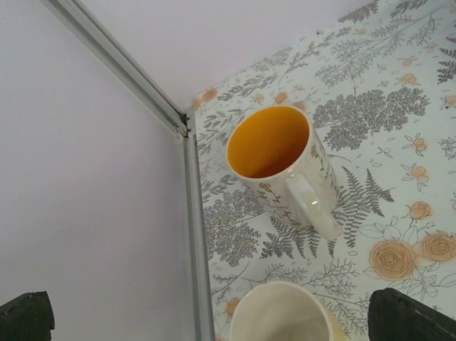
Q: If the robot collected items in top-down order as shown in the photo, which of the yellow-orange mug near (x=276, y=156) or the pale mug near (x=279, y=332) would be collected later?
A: The pale mug
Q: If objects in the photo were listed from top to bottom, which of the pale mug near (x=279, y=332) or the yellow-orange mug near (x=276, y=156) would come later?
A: The pale mug
